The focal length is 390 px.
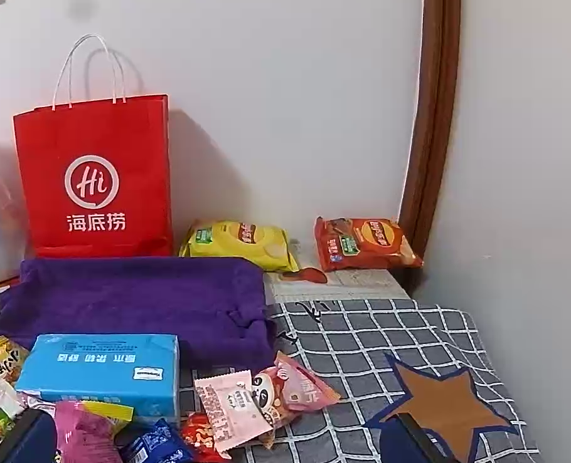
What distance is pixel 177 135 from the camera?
0.628m

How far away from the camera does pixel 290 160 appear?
2.278 ft

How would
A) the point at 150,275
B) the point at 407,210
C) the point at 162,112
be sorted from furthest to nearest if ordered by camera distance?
1. the point at 407,210
2. the point at 150,275
3. the point at 162,112

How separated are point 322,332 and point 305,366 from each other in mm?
78

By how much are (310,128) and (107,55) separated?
0.368 meters

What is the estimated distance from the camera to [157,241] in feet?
1.867

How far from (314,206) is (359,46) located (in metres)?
0.319

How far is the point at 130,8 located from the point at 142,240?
38.9 cm

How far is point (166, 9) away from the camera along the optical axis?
1.754ft

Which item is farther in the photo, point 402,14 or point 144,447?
point 402,14

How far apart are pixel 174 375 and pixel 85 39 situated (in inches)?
21.33

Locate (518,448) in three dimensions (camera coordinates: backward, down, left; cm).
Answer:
(-33.5, 22.5, -28.4)

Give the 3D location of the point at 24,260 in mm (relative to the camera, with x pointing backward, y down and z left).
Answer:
(-502, 31, 403)

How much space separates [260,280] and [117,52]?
436 mm

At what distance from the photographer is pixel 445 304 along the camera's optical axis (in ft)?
2.242

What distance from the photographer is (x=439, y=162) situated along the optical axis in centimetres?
69.9

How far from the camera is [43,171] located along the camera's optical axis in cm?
48.7

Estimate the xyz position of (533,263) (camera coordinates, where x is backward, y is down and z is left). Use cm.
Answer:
(-47.5, 2.6, -36.0)

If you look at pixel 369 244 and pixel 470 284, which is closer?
pixel 470 284

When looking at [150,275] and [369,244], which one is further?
[369,244]

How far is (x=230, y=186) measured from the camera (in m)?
0.686

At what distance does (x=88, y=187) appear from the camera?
51.6 cm

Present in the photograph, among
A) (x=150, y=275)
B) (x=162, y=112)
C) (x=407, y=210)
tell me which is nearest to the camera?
(x=162, y=112)
